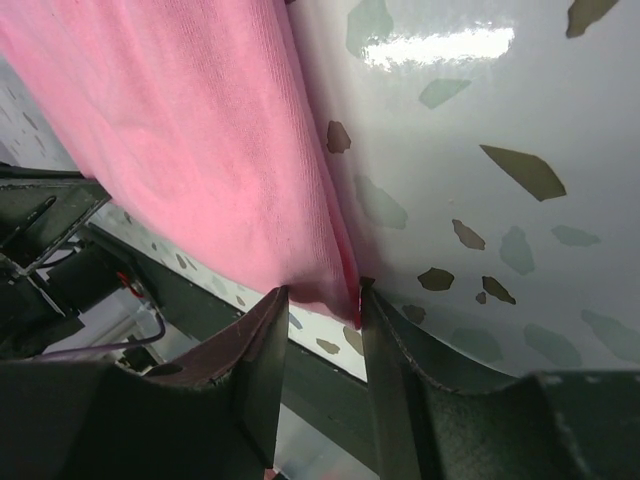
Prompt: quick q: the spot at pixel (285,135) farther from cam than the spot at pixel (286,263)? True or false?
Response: false

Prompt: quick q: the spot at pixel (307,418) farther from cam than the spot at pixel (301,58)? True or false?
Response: true

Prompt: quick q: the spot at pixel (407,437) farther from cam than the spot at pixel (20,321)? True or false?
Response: false

